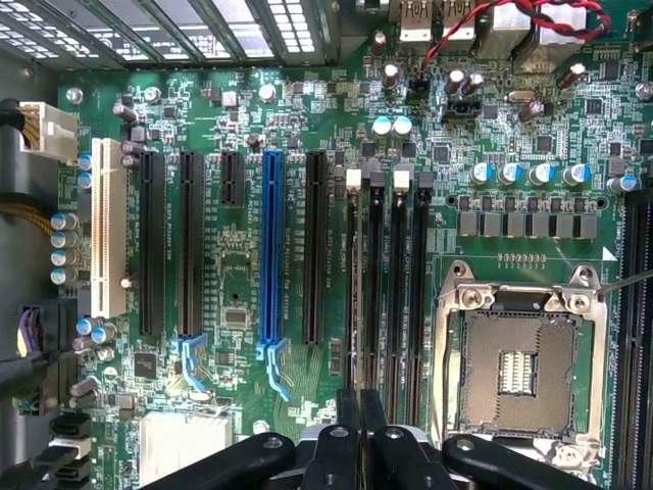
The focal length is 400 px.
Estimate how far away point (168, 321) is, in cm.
20.3
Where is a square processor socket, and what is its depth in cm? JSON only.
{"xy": [517, 354], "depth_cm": 18.5}
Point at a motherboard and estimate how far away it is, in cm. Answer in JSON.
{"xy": [296, 235], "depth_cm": 19.5}
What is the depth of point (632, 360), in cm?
17.9
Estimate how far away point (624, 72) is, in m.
0.18
